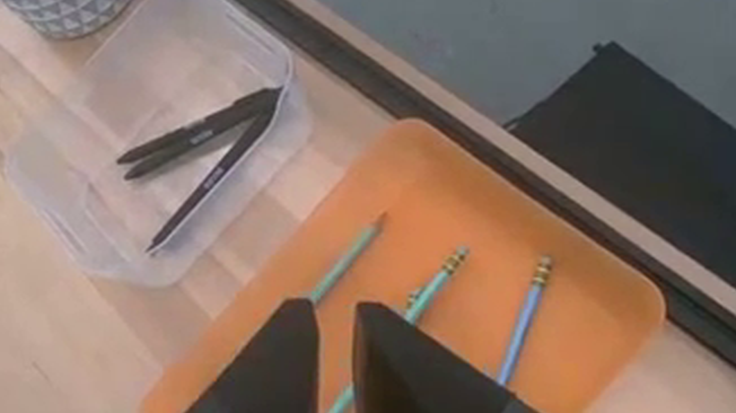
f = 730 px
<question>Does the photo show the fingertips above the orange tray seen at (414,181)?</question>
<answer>No.</answer>
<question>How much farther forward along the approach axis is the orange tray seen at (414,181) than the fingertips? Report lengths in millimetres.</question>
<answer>I'd say 367mm.</answer>
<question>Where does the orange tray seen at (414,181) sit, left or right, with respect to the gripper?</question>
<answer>The orange tray seen at (414,181)? right.</answer>
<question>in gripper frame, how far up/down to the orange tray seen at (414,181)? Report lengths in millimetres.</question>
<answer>The gripper should go 88mm down.</answer>
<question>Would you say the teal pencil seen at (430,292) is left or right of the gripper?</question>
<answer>Right, no doubt.</answer>
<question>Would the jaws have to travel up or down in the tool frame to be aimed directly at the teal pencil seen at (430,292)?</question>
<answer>It's down in the gripper's frame.</answer>
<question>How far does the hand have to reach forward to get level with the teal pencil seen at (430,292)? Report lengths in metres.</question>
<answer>0.318m in the pointing direction.</answer>
